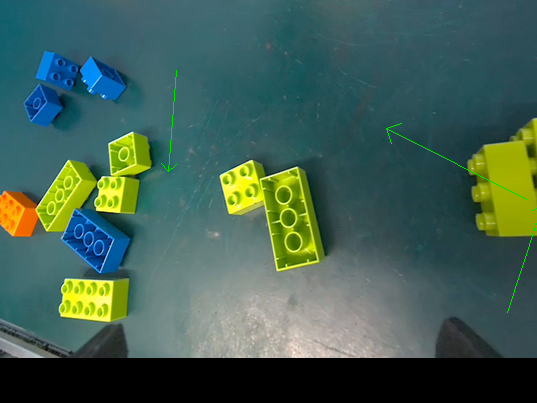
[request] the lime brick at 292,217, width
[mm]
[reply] about 36 mm
